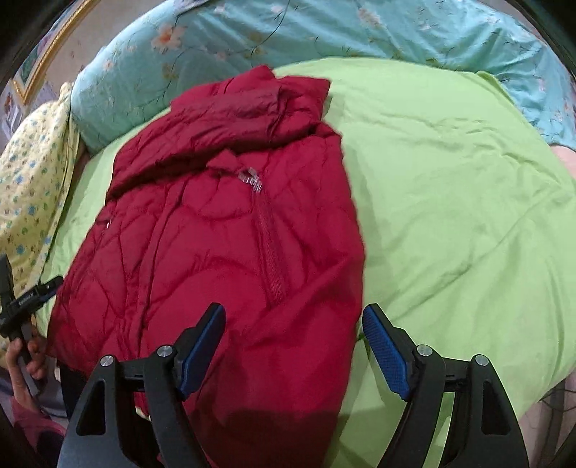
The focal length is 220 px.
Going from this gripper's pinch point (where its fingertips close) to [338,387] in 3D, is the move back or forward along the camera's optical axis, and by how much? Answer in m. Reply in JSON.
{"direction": "back", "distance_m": 0.026}

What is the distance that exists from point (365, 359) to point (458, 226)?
0.143m

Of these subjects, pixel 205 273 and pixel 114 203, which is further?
pixel 114 203

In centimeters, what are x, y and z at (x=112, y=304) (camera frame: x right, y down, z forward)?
(-24.3, 7.7, 21.8)

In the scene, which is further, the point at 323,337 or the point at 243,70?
the point at 243,70

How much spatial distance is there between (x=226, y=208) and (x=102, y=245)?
0.262 metres

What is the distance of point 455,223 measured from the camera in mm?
163

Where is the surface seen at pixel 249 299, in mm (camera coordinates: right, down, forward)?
(-29, 36, 148)

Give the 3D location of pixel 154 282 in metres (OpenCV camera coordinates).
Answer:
(-0.148, 0.038, 0.203)

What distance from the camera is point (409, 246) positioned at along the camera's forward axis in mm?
164

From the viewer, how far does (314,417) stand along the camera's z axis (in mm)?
92

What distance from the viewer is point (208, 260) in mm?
186

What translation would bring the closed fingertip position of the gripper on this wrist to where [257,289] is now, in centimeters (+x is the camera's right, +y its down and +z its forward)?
(-2.5, -0.7, 2.4)

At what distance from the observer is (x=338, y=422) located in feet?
0.358

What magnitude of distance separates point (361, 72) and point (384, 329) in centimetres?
52.9

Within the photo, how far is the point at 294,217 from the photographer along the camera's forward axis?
0.581 ft

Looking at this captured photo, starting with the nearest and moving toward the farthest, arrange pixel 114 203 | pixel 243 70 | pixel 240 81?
pixel 114 203 < pixel 240 81 < pixel 243 70

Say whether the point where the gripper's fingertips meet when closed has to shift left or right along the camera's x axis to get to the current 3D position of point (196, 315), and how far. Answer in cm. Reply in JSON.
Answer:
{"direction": "left", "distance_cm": 7.3}

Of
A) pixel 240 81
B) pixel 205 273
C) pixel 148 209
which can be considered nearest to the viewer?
pixel 205 273

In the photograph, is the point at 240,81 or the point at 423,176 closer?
the point at 423,176

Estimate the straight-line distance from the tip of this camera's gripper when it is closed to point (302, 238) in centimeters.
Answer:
5.4

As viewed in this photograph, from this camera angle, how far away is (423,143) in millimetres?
234

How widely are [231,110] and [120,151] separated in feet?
0.957

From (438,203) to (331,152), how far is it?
0.118 metres

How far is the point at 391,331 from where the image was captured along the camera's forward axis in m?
0.086

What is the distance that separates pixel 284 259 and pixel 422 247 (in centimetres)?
11.3

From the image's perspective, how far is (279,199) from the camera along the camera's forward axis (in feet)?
0.650
